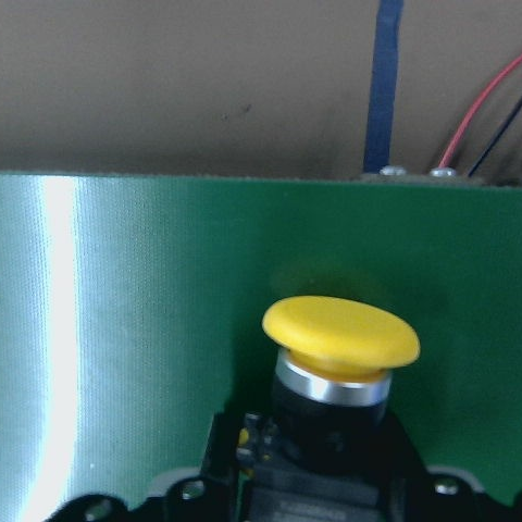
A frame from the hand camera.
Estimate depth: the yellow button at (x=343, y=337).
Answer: About 0.12 metres from the camera.
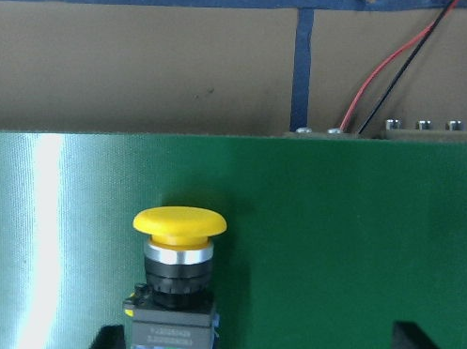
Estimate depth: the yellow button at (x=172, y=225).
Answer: About 0.18 metres from the camera.
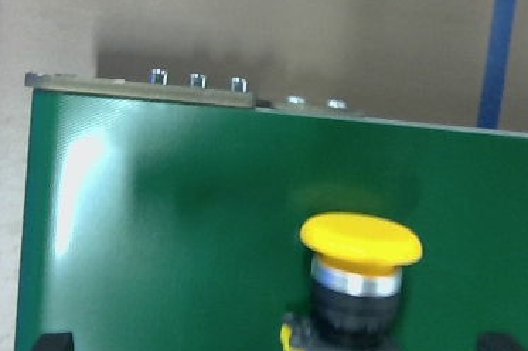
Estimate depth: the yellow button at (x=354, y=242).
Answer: About 0.23 metres from the camera.
